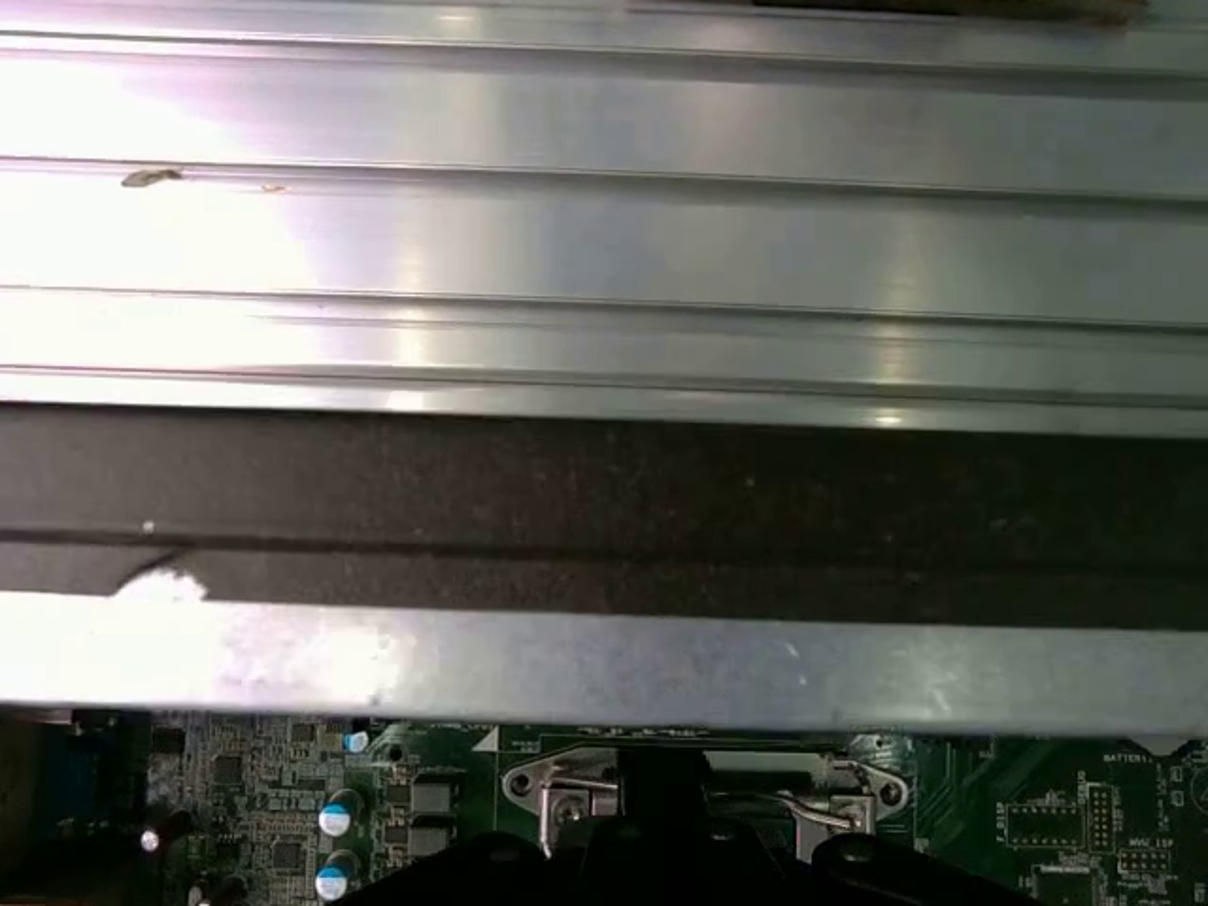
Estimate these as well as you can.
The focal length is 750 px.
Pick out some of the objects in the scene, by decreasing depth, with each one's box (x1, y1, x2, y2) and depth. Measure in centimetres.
silver aluminum rail: [0, 0, 1208, 436]; 22.9 cm
green circuit board: [147, 713, 1208, 906]; 19.0 cm

